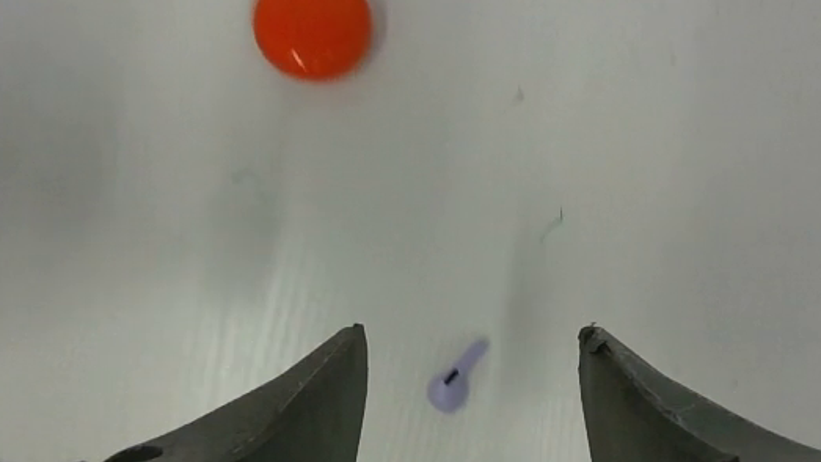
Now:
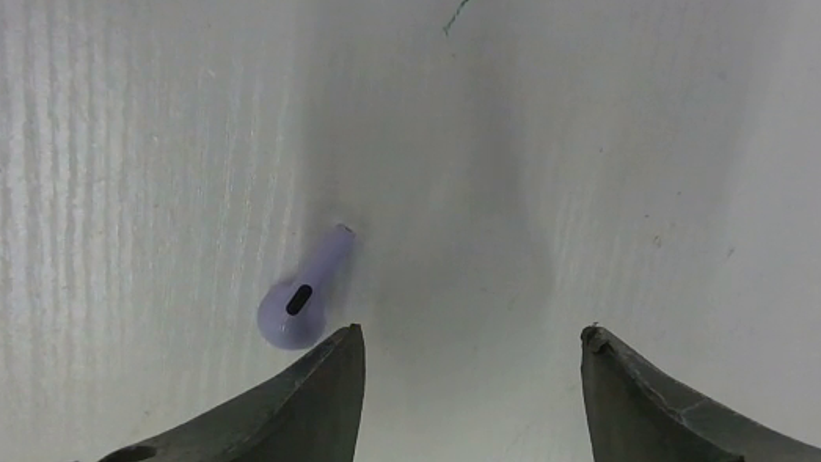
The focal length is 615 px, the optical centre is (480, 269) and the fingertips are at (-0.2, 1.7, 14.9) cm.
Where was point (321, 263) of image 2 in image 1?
[467, 358]
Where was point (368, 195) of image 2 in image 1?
[498, 322]
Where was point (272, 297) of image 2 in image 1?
[437, 380]
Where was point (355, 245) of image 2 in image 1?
[491, 349]
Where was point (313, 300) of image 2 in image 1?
[458, 378]
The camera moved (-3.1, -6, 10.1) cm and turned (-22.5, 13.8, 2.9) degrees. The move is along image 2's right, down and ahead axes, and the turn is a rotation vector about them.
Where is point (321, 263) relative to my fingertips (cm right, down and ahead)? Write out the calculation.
Same point in image 1: (467, 358)
Lens distortion: small
Corrected for the turn = (467, 358) rotated by (22.5, -13.8, -2.9) degrees = (310, 115)
Shift in y = 115 - 263 = -148 px
Pixels from centre = 115 - 269 = -154 px
Depth = (focal length * move down - pixels from centre * move ahead) / shift = (615 * (-6) - (-154) * 10.1) / (-148) = (-3690 - (-1555.4)) / (-148) = -2134.6 / (-148) = 14.4 cm
Right of the camera = (x - centre x) * depth / focal length = (321 - 480) * 14.4 / 615 = -3.7 cm
Down from the camera = (y - centre y) * depth / focal length = (263 - 269) * 14.4 / 615 = -0.1 cm
Offset = (right, down, depth) - fingertips = (-3.7, -0.1, 14.4) - (-0.2, 1.7, 14.9) = (-3.5, -1.8, -0.5) cm
Is that point where the fingertips would close? maybe
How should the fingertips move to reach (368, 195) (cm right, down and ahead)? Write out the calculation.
Same point in image 1: (498, 322)
Lens distortion: small
Corrected for the turn = (498, 322) rotated by (22.5, -13.8, -2.9) degrees = (340, 74)
Shift in y = 74 - 195 = -121 px
Pixels from centre = 74 - 269 = -195 px
Depth = (focal length * move down - pixels from centre * move ahead) / shift = (615 * (-6) - (-195) * 10.1) / (-121) = (-3690 - (-1969.5)) / (-121) = -1720.5 / (-121) = 14.2 cm
Right of the camera = (x - centre x) * depth / focal length = (368 - 480) * 14.2 / 615 = -2.6 cm
Down from the camera = (y - centre y) * depth / focal length = (195 - 269) * 14.2 / 615 = -1.7 cm
Offset = (right, down, depth) - fingertips = (-2.6, -1.7, 14.2) - (-0.2, 1.7, 14.9) = (-2.4, -3.4, -0.7) cm
Is that point where the fingertips would close? no
